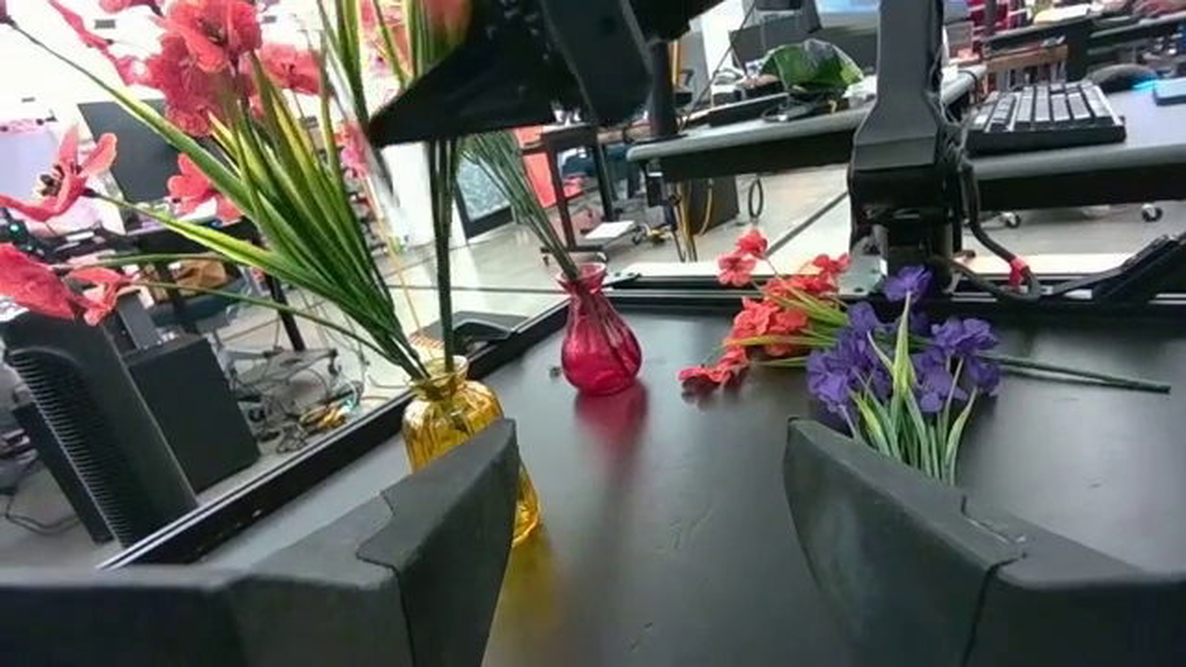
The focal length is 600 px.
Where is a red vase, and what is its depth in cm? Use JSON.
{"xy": [599, 352], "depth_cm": 49.4}
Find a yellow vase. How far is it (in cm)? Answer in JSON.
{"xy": [454, 408], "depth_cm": 32.1}
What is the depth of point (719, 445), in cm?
39.9
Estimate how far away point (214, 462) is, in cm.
242.7
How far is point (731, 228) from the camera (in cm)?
384.9
